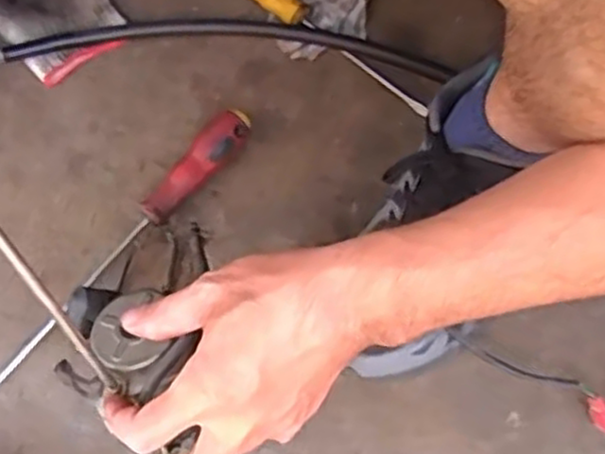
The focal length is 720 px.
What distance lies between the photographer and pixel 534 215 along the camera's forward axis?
0.322 meters

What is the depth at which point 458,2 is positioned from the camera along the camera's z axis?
0.661m

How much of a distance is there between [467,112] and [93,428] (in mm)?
332

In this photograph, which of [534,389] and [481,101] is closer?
[481,101]

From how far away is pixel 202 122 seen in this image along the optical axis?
0.605 m

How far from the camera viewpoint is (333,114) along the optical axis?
613mm

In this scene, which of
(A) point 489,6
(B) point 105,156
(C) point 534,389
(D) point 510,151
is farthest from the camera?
(A) point 489,6

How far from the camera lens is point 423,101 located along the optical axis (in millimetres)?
618

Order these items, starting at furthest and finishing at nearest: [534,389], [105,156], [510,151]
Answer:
[105,156] → [534,389] → [510,151]

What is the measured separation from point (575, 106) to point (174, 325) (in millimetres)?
220

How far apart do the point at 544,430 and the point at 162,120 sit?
1.243ft

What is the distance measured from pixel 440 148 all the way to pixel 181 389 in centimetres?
23.6

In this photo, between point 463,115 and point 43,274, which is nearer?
point 463,115

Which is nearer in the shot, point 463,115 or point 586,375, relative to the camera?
point 463,115

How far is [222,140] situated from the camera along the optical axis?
1.849 feet

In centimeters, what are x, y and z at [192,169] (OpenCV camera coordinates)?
(-8.7, -4.5, 56.0)

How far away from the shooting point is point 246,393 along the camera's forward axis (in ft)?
1.159

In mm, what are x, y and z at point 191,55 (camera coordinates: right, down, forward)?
(-99, -152, 628)

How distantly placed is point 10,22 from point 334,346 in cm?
43.4

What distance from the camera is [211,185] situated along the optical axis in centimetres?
58.0

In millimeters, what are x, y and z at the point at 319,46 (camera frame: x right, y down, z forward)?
(13, -158, 629)

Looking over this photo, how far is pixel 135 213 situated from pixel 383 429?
251 mm

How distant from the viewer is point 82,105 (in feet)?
2.006
